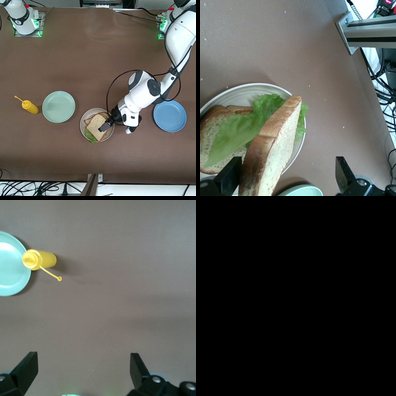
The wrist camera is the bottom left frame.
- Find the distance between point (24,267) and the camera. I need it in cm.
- 50.4 centimetres
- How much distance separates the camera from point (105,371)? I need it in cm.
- 60.6 centimetres
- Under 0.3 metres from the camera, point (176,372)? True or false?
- false
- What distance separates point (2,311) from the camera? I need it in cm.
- 55.1 centimetres
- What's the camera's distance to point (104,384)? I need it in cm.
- 62.1 centimetres
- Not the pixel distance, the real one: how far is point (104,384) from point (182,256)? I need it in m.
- 0.548 metres
